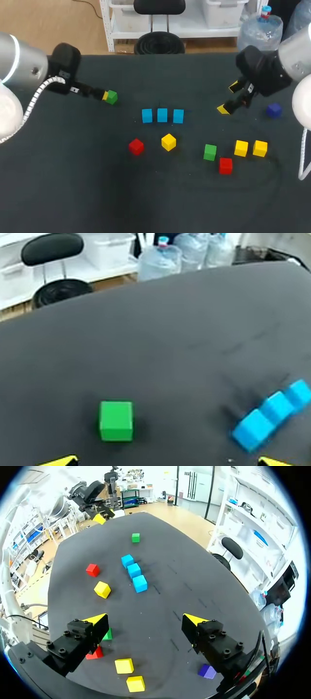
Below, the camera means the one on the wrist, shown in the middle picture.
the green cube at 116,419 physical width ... 3 cm
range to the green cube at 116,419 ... 22 cm
